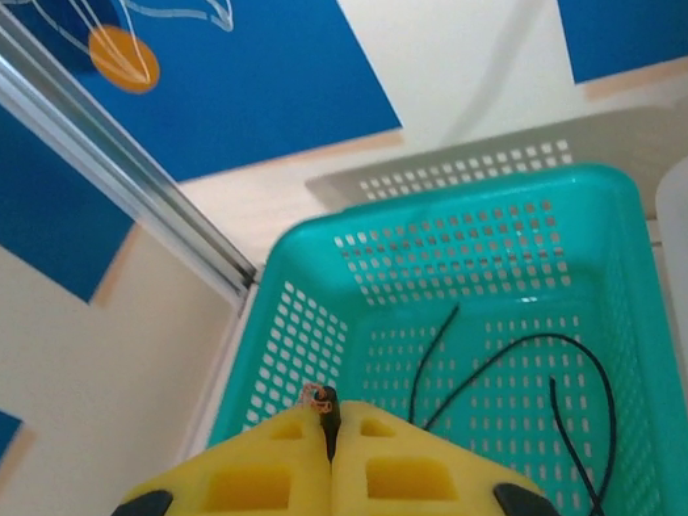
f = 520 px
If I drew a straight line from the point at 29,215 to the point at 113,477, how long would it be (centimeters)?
Approximately 24.6 centimeters

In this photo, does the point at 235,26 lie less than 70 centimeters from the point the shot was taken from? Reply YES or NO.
YES

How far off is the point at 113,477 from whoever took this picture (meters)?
Approximately 0.467 meters

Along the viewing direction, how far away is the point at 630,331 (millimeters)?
Approximately 268 millimeters

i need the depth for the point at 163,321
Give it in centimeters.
Approximately 53.7 centimeters

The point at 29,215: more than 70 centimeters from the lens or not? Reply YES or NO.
NO

